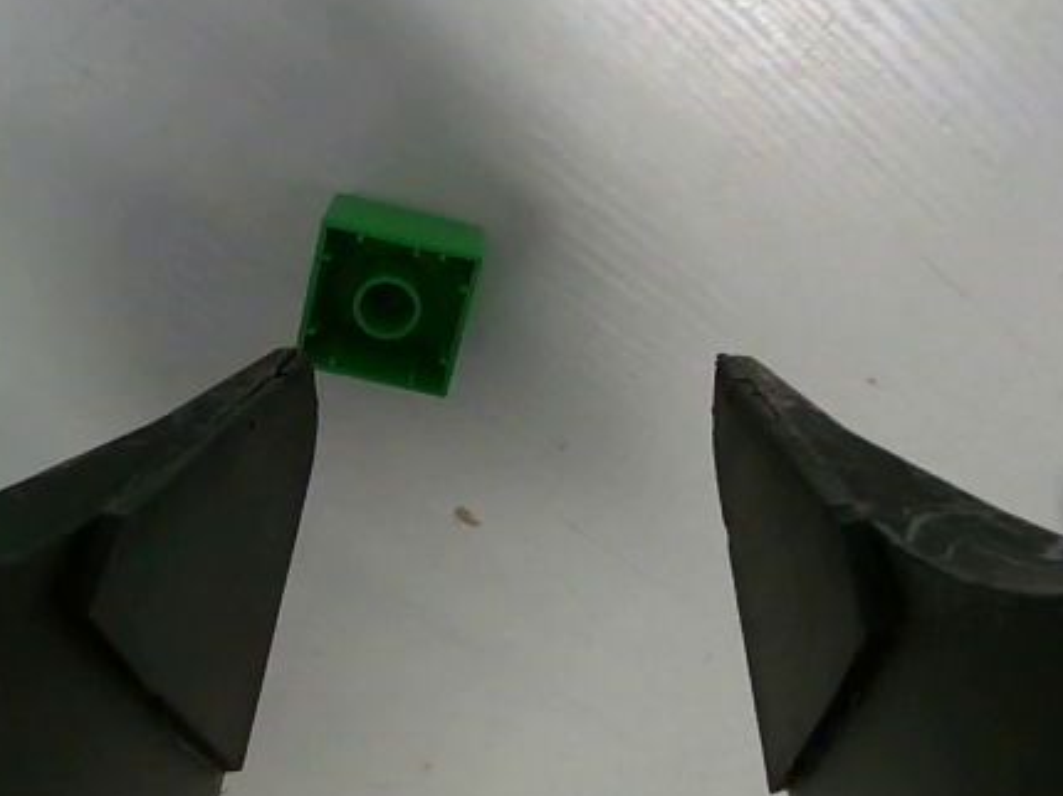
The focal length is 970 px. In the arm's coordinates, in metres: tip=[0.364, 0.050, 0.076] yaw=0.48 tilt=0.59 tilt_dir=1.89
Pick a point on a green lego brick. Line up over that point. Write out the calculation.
Green lego brick: at (396, 270)
Where the gripper would land: (490, 253)
Error right in the image ≈ -0.020 m
Error up in the image ≈ 0.003 m
Image right, in the arm's axes = (cos(yaw), sin(yaw)) = (cos(0.48), sin(0.48)) = (0.887, 0.462)
Image up, in the arm's axes = (-sin(yaw), cos(yaw)) = (-0.462, 0.887)
Move = error right × image right + error up × image up = -0.020 × (0.887, 0.462) + 0.003 × (-0.462, 0.887) = (-0.019, -0.007) m
Target = tip + move = (0.364, 0.050) + (-0.019, -0.007) = (0.345, 0.043) m
Distance to move = √((-0.019)² + (-0.007)²) = 0.02025 m
Lined up before moving (within 0.02 m)? 0.02025 ≥ 0.02, so no
